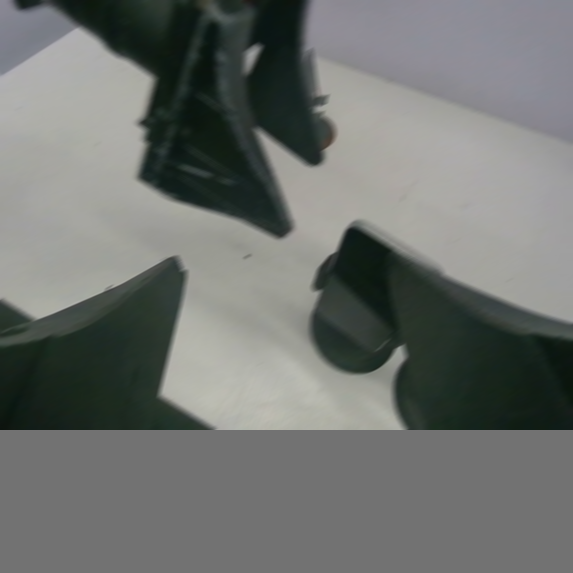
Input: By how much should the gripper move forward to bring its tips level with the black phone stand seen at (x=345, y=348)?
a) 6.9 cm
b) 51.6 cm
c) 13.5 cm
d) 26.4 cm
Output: a
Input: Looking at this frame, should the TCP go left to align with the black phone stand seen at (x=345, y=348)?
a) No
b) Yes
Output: a
